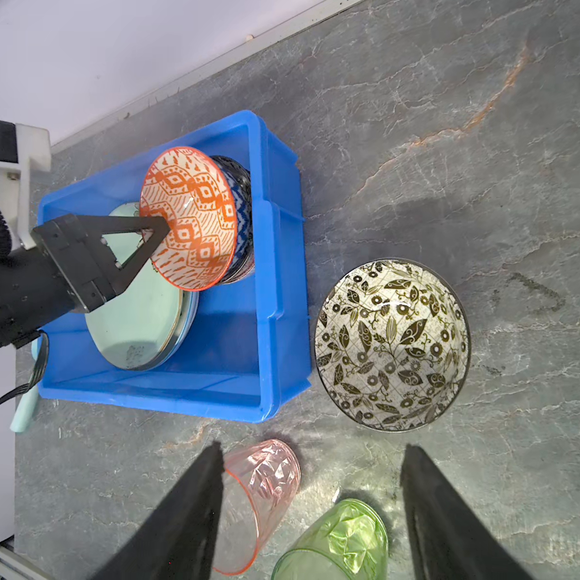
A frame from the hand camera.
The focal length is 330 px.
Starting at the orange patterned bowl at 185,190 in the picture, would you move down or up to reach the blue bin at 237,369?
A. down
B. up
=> A.
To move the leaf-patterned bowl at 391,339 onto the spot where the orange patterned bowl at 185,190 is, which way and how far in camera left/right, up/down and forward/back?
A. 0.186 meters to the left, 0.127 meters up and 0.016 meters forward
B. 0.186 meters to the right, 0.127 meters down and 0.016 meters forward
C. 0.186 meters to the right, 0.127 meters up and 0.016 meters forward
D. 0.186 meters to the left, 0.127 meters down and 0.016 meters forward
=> A.
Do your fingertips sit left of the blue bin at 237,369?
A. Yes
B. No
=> B.
